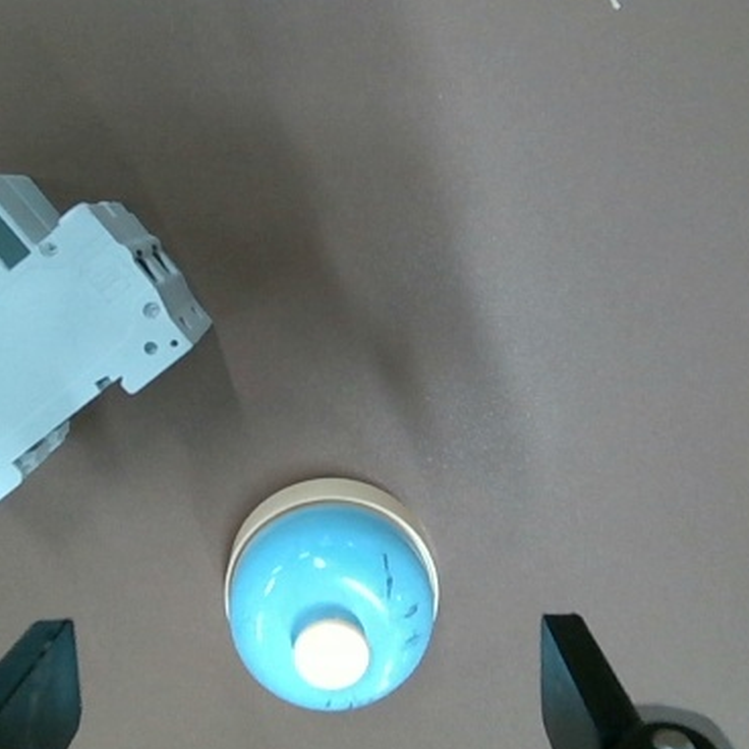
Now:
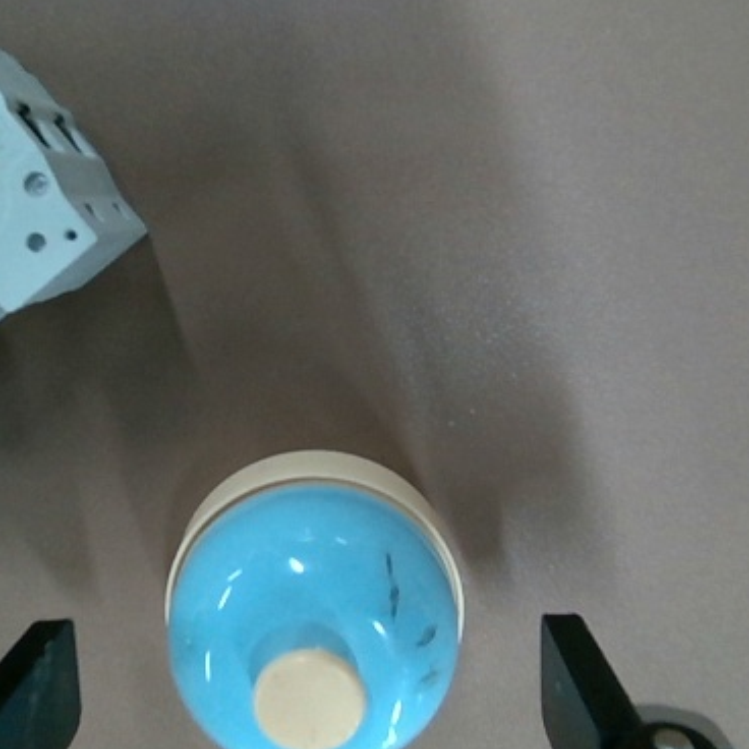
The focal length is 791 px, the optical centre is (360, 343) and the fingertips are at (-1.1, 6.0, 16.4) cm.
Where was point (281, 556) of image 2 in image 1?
[310, 556]
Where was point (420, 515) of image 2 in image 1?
[406, 526]
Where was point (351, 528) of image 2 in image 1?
[357, 536]
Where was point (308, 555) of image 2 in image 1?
[328, 555]
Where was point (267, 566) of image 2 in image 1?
[300, 563]
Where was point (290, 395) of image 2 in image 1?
[313, 437]
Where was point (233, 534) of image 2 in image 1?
[275, 540]
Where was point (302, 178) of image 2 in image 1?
[322, 285]
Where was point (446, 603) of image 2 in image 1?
[425, 587]
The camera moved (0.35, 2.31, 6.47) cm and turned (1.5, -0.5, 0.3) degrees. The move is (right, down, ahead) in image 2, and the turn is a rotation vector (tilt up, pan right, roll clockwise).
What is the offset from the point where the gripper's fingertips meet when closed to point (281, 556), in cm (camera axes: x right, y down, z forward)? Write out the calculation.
In image 1: (310, 556)
Lens distortion: small
With the camera's turn undone = (310, 556) rotated by (-1.5, 0.5, -0.3) degrees = (318, 579)
Parallax in x = 318 - 281 = 37 px
Pixels from centre = 318 - 360 = -42 px
Depth = (focal length * move right - pixels from centre * move ahead) / parallax = (791 * 0.35 - (-42) * 6.47) / 37 = (276.85 - (-271.74)) / 37 = 548.59 / 37 = 14.8 cm
Right of the camera = (x - centre x) * depth / focal length = (281 - 360) * 14.8 / 791 = -1.5 cm
Down from the camera = (y - centre y) * depth / focal length = (556 - 343) * 14.8 / 791 = 4.0 cm
From the fingertips = (right, down, depth) - fingertips = (-1.5, 4.0, 14.8) - (-1.1, 6.0, 16.4) = (-0.4, -2.0, -1.6) cm
If I closed now, would that point be between the fingertips? no
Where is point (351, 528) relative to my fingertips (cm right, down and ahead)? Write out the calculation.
In image 1: (357, 536)
Lens distortion: small
With the camera's turn undone = (357, 536) rotated by (-1.5, 0.5, -0.3) degrees = (365, 558)
Parallax in y = 558 - 528 = 30 px
Pixels from centre = 558 - 343 = 215 px
Depth = (focal length * move down - pixels from centre * move ahead) / parallax = (791 * 2.31 - 215 * 6.47) / 30 = (1827.21 - 1391.05) / 30 = 436.16 / 30 = 14.5 cm
Right of the camera = (x - centre x) * depth / focal length = (351 - 360) * 14.5 / 791 = -0.2 cm
Down from the camera = (y - centre y) * depth / focal length = (528 - 343) * 14.5 / 791 = 3.4 cm
From the fingertips = (right, down, depth) - fingertips = (-0.2, 3.4, 14.5) - (-1.1, 6.0, 16.4) = (0.9, -2.6, -1.9) cm
If I closed now, would that point be between the fingertips? no
